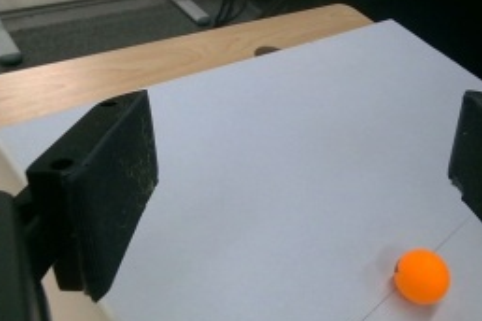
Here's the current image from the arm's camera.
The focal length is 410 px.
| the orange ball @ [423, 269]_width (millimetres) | 39 |
